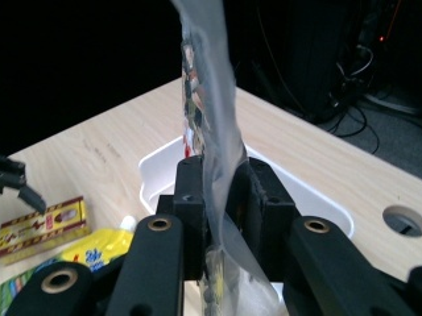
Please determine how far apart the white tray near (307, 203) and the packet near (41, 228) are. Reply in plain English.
The white tray near (307, 203) and the packet near (41, 228) are 35.3 cm apart.
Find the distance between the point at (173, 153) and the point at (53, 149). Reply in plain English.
The distance of the point at (173, 153) from the point at (53, 149) is about 30.5 cm.
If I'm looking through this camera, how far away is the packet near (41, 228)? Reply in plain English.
The distance from the camera to the packet near (41, 228) comes out to 38.5 cm.
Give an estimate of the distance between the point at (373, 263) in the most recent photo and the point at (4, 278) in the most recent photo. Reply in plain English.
The actual distance between the point at (373, 263) in the most recent photo and the point at (4, 278) in the most recent photo is close to 46.5 cm.
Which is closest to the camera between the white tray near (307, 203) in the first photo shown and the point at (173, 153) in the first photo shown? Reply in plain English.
In the comparison between the white tray near (307, 203) in the first photo shown and the point at (173, 153) in the first photo shown, the closer to the camera is the white tray near (307, 203) in the first photo shown.
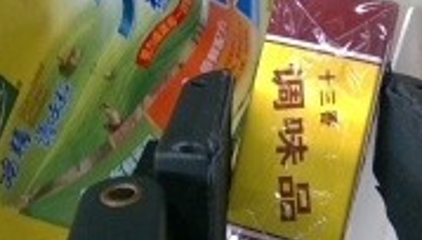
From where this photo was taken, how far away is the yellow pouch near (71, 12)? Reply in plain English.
Measured from the camera, the yellow pouch near (71, 12) is 12.7 cm away.
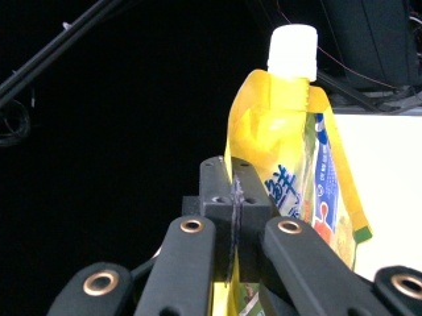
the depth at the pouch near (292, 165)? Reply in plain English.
Measured from the camera, the pouch near (292, 165) is 14.1 cm away.
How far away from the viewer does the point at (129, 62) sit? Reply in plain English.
The camera is separated from the point at (129, 62) by 94.4 cm.
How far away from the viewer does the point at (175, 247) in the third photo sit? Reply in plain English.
Along the camera's viewing axis, the point at (175, 247) in the third photo is 6.5 cm out.
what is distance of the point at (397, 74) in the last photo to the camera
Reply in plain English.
From where the picture was taken, the point at (397, 74) in the last photo is about 127.7 cm away.
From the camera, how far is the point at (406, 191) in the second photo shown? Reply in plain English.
Along the camera's viewing axis, the point at (406, 191) in the second photo shown is 8.6 cm out.
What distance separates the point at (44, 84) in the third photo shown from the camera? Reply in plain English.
The range from the camera to the point at (44, 84) in the third photo shown is 80.5 cm.
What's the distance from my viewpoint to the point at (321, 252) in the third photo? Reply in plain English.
The camera is separated from the point at (321, 252) in the third photo by 6.5 cm.
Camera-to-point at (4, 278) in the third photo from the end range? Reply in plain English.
The photo places the point at (4, 278) in the third photo from the end at a depth of 35.9 cm.
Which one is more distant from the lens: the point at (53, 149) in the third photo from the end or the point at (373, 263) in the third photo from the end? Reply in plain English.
Of the point at (53, 149) in the third photo from the end and the point at (373, 263) in the third photo from the end, the one with the larger depth is the point at (53, 149) in the third photo from the end.
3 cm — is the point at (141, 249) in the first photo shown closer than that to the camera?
no
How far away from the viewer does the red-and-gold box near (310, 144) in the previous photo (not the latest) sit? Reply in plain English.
The red-and-gold box near (310, 144) in the previous photo (not the latest) appears at a camera distance of 9.4 cm.
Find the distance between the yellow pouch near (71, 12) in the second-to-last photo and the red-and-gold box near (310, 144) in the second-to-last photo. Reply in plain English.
As the crow flies, the yellow pouch near (71, 12) in the second-to-last photo to the red-and-gold box near (310, 144) in the second-to-last photo is 6.9 cm.
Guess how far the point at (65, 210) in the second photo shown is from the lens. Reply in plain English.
The point at (65, 210) in the second photo shown has a depth from the camera of 12.9 cm.
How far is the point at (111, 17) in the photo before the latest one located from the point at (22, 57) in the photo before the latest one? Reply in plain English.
The distance from the point at (111, 17) in the photo before the latest one to the point at (22, 57) in the photo before the latest one is 2.8 cm.
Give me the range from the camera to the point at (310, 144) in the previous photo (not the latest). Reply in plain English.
The camera depth at the point at (310, 144) in the previous photo (not the latest) is 9.4 cm.
